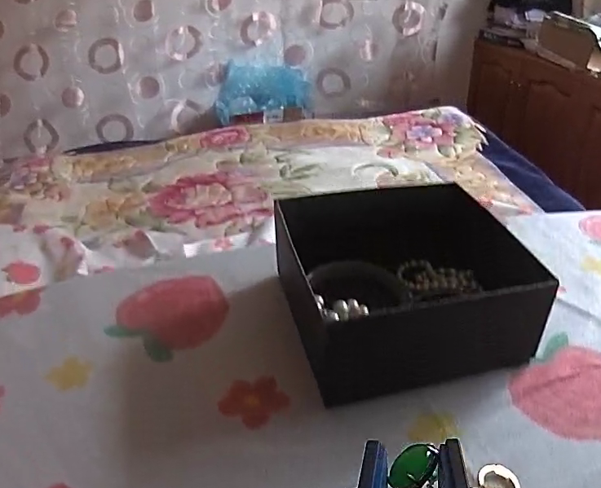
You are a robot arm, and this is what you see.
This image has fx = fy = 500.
how far away is the surface at (587, 274) from the surface at (386, 222)
Use millimeters. Tell me briefly.
Close to 161 mm.
Give the range difference of the surface at (466, 249) relative to the surface at (316, 472). Use millimeters. Tell me briefly.
About 116 mm further away.
Compared to the surface at (386, 222), how much farther from the lens is the surface at (95, 212) in millimeters? Tell me briefly.
753 mm behind.
Tell me which of the surface at (587, 274) and the surface at (267, 356) is more distant from the lens. Tell me briefly.
the surface at (587, 274)
Estimate the distance that separates the surface at (95, 212) and the surface at (289, 401). Use millimeters. Tell me briefly.
approx 978 mm
Estimate the camera's range to the surface at (289, 401). Use millimeters. Tell me briefly.
247 mm from the camera.
